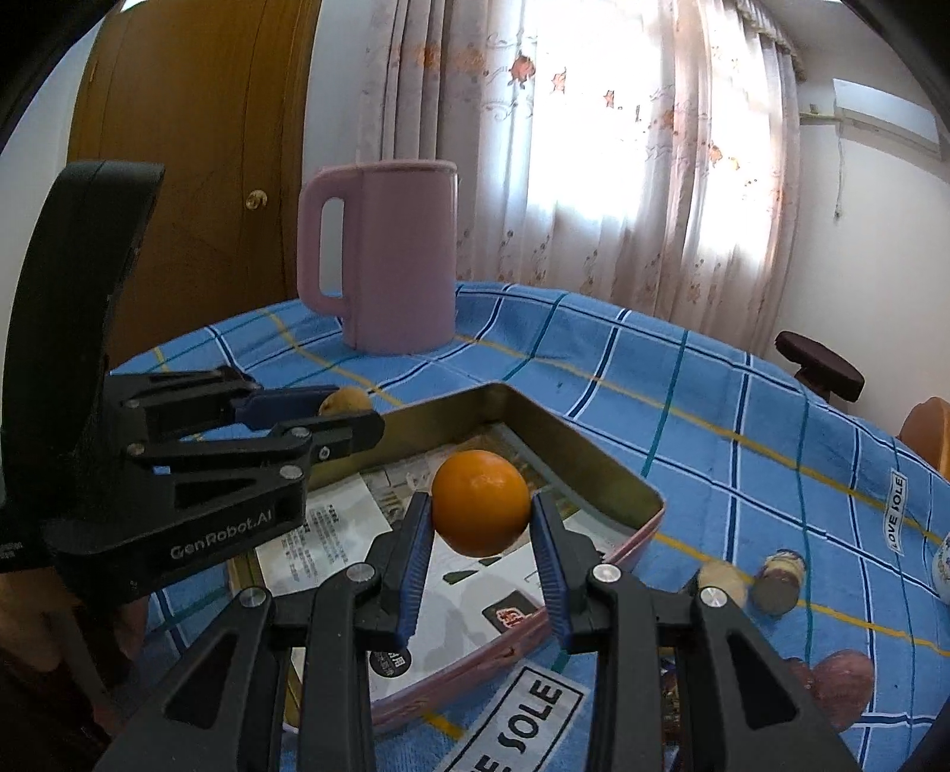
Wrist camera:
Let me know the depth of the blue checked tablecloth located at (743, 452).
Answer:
Around 27.0 cm.
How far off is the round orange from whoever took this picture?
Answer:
That's 10.7 cm.
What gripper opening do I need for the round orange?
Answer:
Maybe 3.2 cm.
